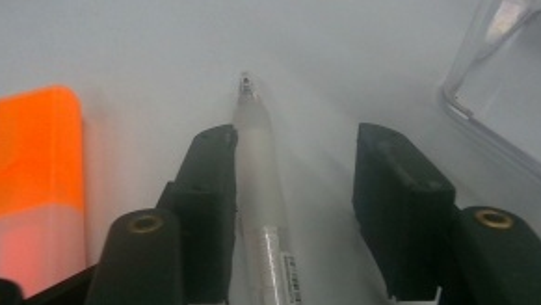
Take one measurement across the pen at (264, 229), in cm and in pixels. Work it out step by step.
Physical size ≈ 1.2 cm
Endpoints: (242, 233), (286, 227)
Size in pixels = sqrt((286 - 242)^2 + (233 - 227)^2) = 44 px
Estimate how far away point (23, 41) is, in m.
0.15
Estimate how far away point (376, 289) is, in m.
0.10
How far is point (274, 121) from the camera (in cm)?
12.7
